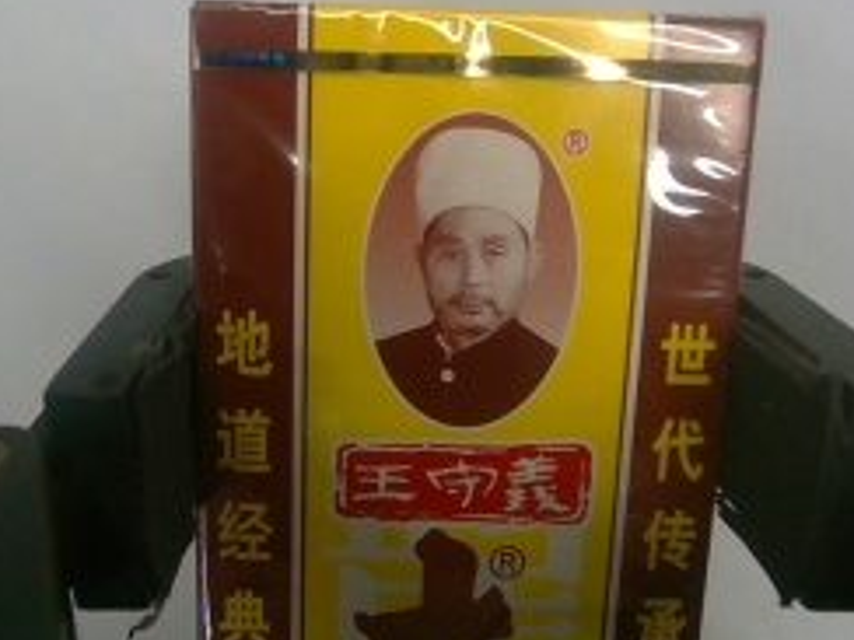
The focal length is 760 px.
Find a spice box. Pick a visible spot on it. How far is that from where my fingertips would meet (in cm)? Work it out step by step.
Where the fingertips would meet: at (440, 306), depth ≈ 11.2 cm
Spice box: at (477, 368), depth ≈ 7.9 cm
Ahead = object depth - fingertip depth = 7.9 - 11.2 = -3.3 cm
Right of the fingertips ≈ 0.1 cm
Down from the fingertips ≈ 0.5 cm
Distance = √(ahead² + right² + down²) = √((-3.3)² + 0.1² + 0.5²) = 3.3 cm
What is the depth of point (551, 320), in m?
0.08
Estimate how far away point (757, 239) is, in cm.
15.0
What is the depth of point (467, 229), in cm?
7.7
